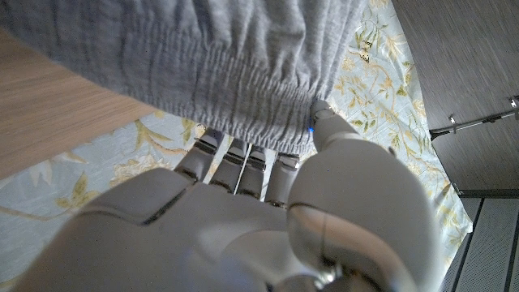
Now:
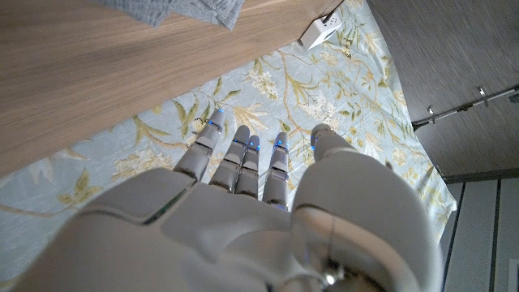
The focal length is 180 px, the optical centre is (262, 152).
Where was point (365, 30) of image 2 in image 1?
[387, 32]
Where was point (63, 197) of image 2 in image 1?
[61, 201]
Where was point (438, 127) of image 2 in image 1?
[459, 138]
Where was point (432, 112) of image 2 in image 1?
[454, 121]
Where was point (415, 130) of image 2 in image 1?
[433, 140]
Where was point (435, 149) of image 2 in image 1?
[454, 160]
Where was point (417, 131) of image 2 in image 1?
[435, 141]
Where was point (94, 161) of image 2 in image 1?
[93, 164]
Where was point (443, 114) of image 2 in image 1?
[467, 124]
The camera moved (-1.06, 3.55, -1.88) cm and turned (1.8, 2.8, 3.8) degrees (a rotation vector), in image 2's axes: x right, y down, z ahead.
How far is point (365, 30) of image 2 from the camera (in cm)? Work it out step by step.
In image 1: (387, 32)
Lens distortion: small, but non-square pixels can throw off triangulation
Depth by eye: about 74.2 cm
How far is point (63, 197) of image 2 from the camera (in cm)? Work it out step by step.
In image 1: (61, 201)
Lens distortion: small
With the camera's turn undone = (61, 201) rotated by (-1.8, -2.8, -3.8) degrees = (42, 225)
Shift in y = 225 - 197 = 28 px
Pixels from centre = 225 - 152 = 73 px
Depth = (focal length * move down - pixels from centre * move ahead) / shift = (180 * 3.55 - 73 * (-1.88)) / 28 = (639 - (-137.24)) / 28 = 776.24 / 28 = 27.7 cm
